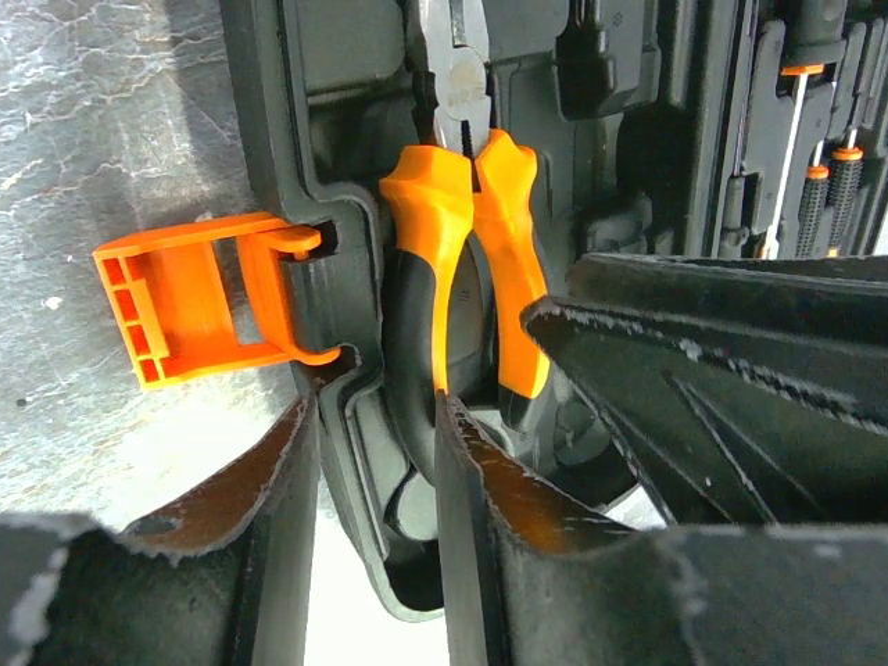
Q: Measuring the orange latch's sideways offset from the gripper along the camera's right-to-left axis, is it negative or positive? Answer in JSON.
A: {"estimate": "positive"}
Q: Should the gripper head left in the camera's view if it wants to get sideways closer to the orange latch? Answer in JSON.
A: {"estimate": "yes"}
